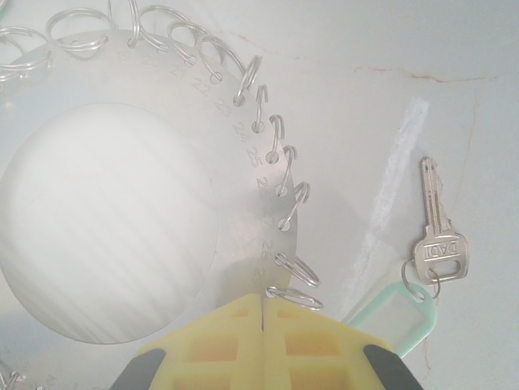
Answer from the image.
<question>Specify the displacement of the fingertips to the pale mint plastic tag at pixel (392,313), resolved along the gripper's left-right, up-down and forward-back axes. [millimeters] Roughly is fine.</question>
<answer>53 mm to the right, 29 mm down and 28 mm forward</answer>
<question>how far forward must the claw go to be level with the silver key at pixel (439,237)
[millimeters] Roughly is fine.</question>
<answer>43 mm</answer>
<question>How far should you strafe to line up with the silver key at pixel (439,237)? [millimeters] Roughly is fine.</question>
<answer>73 mm to the right</answer>
